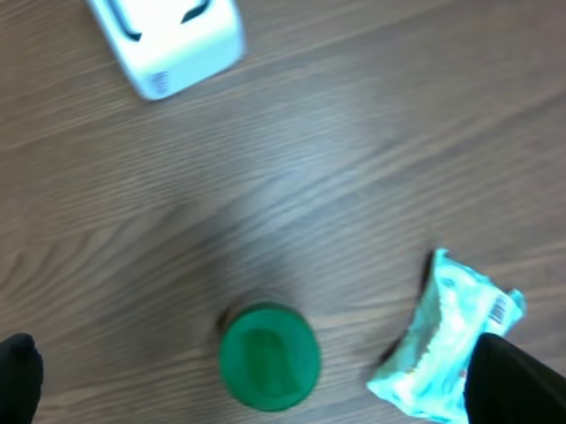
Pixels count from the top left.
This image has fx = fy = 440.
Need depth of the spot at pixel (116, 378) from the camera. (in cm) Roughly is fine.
35
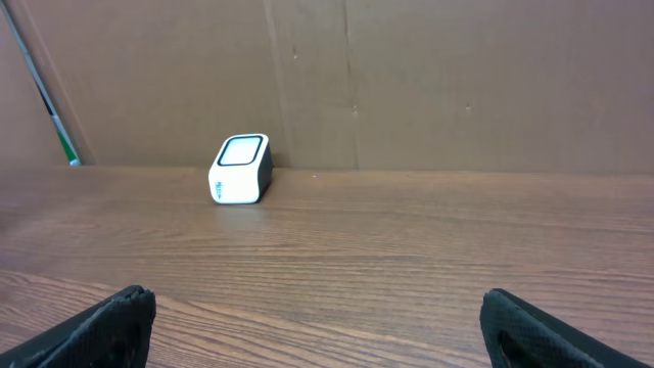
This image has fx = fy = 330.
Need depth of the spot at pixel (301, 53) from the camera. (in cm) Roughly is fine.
60
